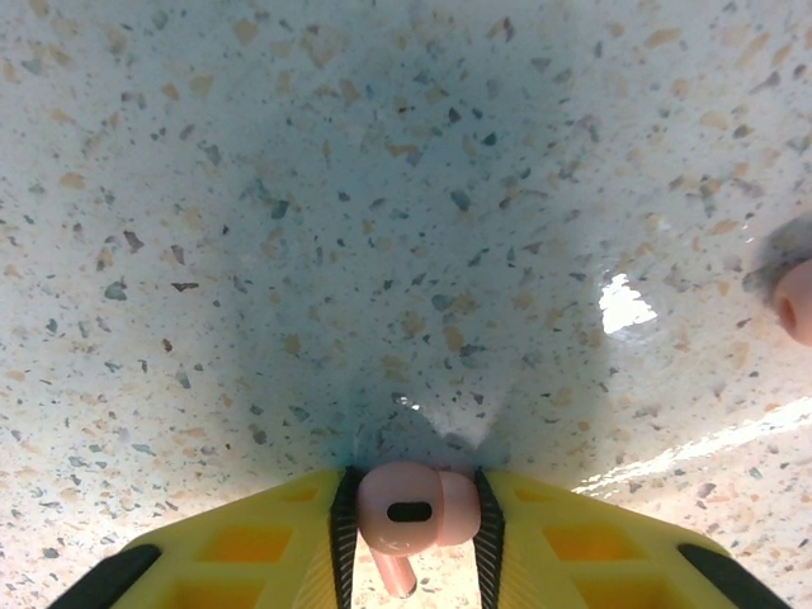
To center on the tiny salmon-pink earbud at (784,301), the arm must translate right.
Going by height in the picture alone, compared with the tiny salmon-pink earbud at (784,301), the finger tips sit lower.
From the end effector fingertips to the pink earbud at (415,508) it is 0.8 centimeters.
